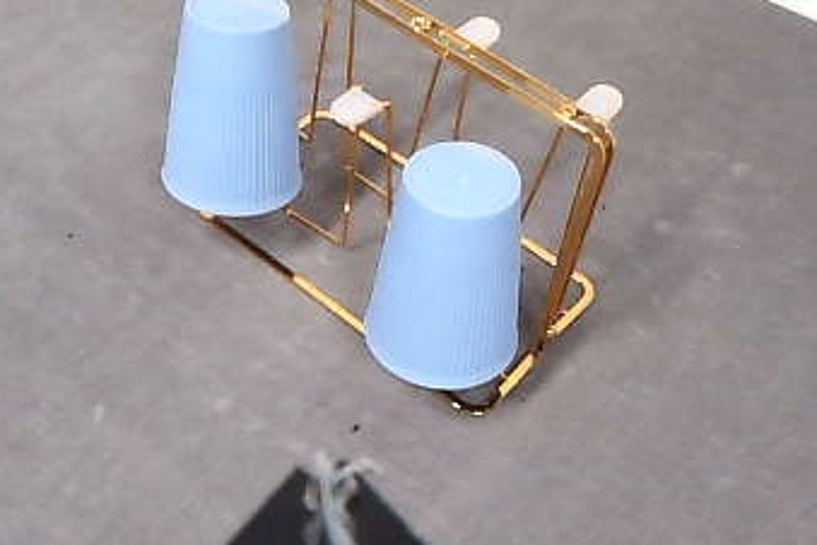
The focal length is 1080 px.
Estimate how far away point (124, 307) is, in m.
0.625
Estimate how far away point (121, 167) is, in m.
0.693
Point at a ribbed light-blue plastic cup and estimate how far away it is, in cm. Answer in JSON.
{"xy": [232, 131], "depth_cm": 54.5}
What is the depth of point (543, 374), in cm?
61.7
